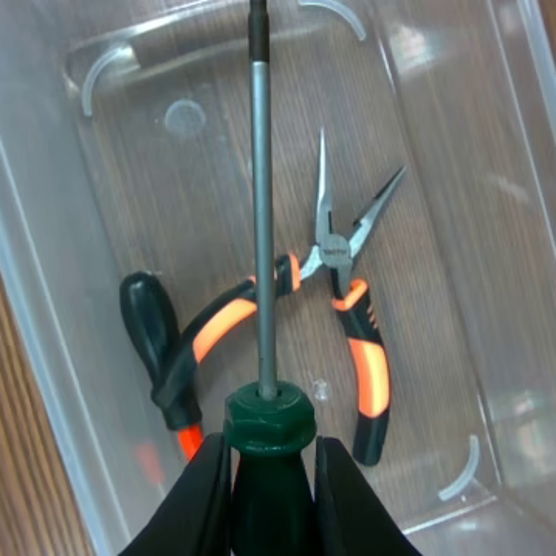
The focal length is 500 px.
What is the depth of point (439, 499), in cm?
27.0
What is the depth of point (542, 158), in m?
0.27
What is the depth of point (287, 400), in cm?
8.1
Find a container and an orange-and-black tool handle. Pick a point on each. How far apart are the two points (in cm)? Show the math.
Container: at (96, 84), depth ≈ 24.6 cm
Orange-and-black tool handle: at (355, 308), depth ≈ 24.0 cm
Difference in the image plane ≈ 16.7 cm
Depth difference = 24.6 − 24.0 = 0.6 cm
Distance = √(difference in the image plane² + depth difference²) = √(16.7² + 0.6²) = 16.7 cm
